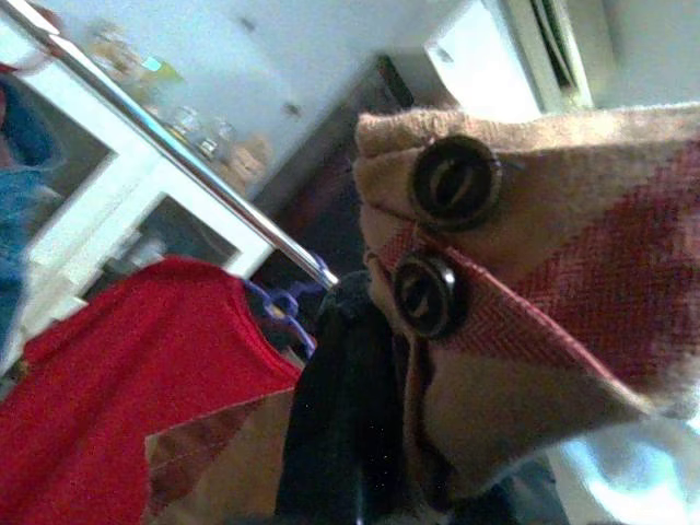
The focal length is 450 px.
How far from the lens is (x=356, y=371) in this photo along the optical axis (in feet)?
0.214

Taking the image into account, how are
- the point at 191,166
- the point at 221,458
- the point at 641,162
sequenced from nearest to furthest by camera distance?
1. the point at 641,162
2. the point at 221,458
3. the point at 191,166

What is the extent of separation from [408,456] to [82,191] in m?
0.996

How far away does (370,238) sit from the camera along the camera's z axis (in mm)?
70

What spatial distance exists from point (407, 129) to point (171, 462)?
0.290ft

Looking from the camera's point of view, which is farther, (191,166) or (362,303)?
(191,166)

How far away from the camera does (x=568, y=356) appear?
2.16 inches

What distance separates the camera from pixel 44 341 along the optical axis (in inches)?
24.19

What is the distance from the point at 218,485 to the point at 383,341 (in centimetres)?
5.3

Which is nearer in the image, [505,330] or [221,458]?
[505,330]

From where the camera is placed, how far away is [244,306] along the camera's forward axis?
625 millimetres

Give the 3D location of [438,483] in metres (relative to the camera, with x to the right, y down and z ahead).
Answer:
(0.012, 0.031, 0.063)

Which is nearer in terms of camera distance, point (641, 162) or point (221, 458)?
point (641, 162)

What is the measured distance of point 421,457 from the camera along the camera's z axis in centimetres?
6.3

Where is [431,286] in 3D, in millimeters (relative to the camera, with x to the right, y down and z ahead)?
(10, 3, 60)

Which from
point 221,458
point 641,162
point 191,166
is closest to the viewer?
point 641,162

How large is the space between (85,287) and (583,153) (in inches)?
42.05

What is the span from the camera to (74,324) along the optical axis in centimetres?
62.0

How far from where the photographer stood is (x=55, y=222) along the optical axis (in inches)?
34.46

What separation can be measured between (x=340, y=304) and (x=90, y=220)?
3.244ft

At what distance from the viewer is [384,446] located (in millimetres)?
64

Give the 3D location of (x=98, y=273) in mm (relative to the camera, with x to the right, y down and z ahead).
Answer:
(-547, 26, 949)
